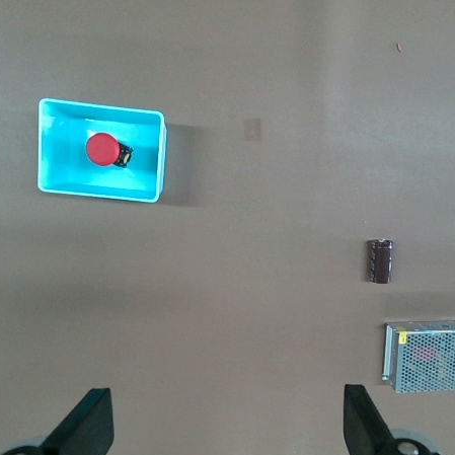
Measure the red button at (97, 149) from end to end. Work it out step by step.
Real size ≈ 3.7 cm
Edge pixels: (86, 149), (119, 149)
Size in the image = 119 - 86 = 33 px
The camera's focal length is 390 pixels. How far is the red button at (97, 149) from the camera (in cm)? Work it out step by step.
Depth = focal length × real size / size in the image = 390 × 3.7 / 33 = 43.7 cm
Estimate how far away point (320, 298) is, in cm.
59.4
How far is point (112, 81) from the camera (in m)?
0.519
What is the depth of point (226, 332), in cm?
59.2
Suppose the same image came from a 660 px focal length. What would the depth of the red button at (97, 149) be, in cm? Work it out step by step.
Depth = focal length × real size / size in the image = 660 × 3.7 / 33 = 74.0 cm
